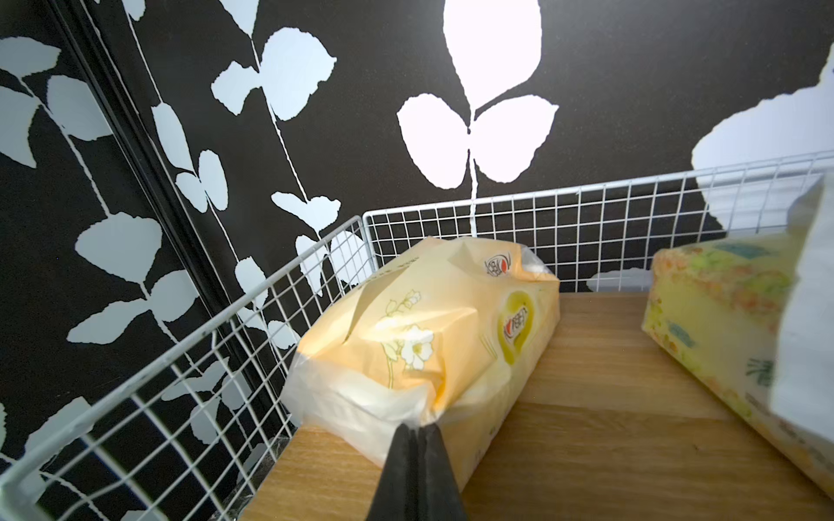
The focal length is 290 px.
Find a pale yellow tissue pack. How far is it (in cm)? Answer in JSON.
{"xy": [424, 350], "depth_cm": 10.8}
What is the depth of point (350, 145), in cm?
31.7
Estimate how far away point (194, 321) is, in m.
0.55
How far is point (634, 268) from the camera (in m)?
0.25
